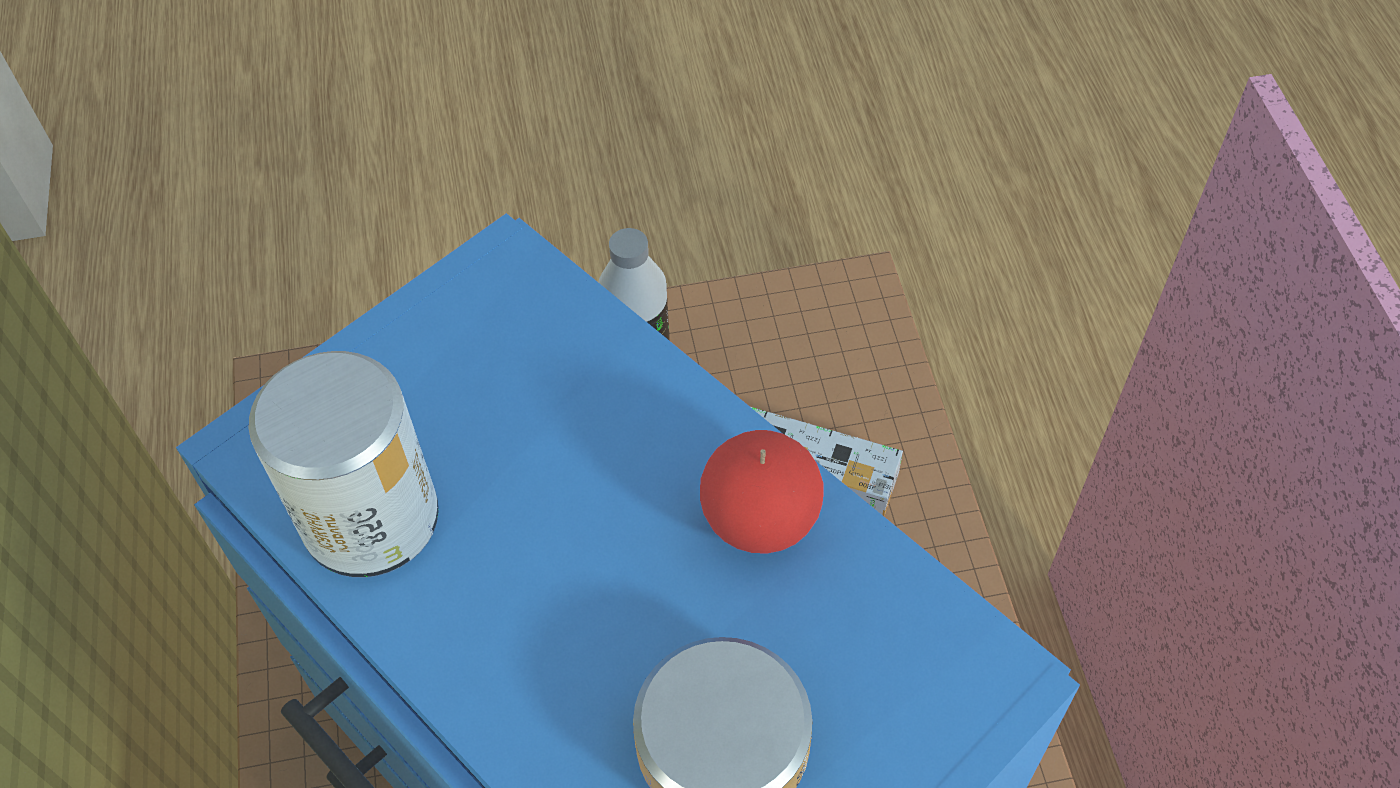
Distance of the can at [346, 462] from the lens? -> 0.67 m
Q: distance between the can at [346, 462] and the point at [1398, 149]? -> 2.27 m
How far from the camera would you say the point at [888, 489] is? -> 1.13 m
The point at [428, 670] or the point at [1398, 149]: which one is farther away from the camera? -> the point at [1398, 149]
